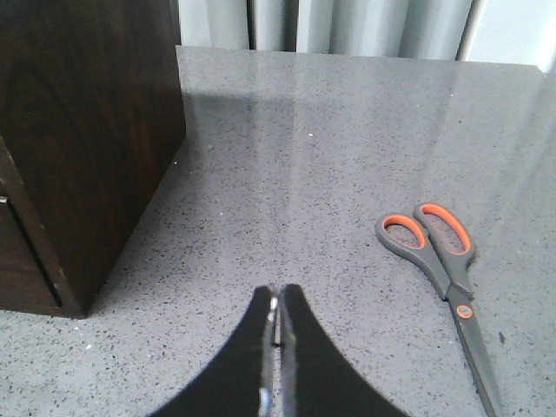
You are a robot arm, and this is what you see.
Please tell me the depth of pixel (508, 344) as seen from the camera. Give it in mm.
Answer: about 302 mm
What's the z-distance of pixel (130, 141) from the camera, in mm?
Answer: about 344 mm
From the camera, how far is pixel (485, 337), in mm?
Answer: about 306 mm
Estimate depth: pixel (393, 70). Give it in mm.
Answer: about 642 mm
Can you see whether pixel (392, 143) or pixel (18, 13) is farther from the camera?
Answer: pixel (392, 143)
